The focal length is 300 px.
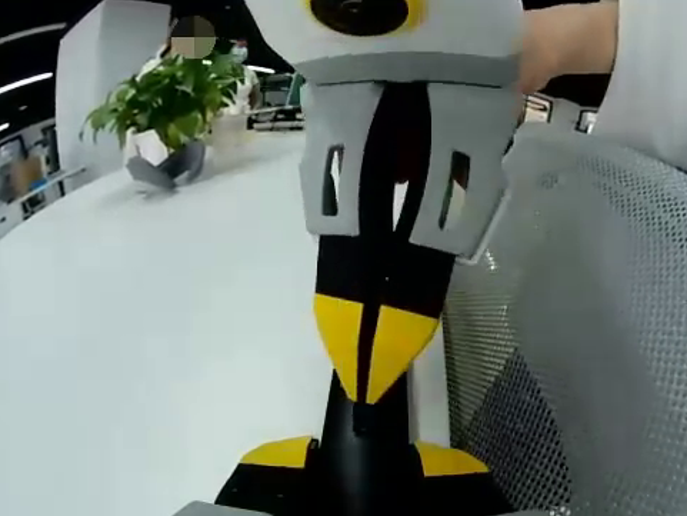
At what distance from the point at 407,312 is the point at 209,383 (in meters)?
0.120

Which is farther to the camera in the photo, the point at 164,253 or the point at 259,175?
the point at 259,175

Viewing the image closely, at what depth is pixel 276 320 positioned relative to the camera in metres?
0.194

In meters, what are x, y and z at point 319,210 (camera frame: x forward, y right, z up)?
(0.106, -0.009, 0.017)

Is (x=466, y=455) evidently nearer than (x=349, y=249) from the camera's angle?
Yes

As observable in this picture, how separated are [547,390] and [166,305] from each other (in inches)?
10.14

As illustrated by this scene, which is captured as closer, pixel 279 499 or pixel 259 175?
pixel 279 499

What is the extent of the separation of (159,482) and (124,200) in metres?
0.579

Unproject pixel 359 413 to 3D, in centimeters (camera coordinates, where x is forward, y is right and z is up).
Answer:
(10.8, 0.6, -6.2)

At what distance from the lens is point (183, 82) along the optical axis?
0.457 meters

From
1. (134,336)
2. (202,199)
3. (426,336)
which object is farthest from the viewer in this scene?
(202,199)

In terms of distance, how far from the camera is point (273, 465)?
7.4 cm

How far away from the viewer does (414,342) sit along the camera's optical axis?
9.6 centimetres

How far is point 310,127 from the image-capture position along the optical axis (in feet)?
0.340

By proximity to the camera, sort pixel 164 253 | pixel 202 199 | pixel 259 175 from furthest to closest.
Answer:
pixel 259 175
pixel 202 199
pixel 164 253

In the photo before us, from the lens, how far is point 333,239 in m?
0.105

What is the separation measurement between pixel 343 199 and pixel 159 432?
14.3 centimetres

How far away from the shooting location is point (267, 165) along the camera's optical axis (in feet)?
2.124

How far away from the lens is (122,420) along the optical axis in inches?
4.51

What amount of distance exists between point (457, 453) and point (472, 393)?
87 millimetres

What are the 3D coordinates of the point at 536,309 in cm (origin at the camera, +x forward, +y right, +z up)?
(14.5, 10.9, -2.7)

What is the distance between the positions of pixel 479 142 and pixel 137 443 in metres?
0.196

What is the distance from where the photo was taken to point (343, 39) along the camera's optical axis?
0.068m
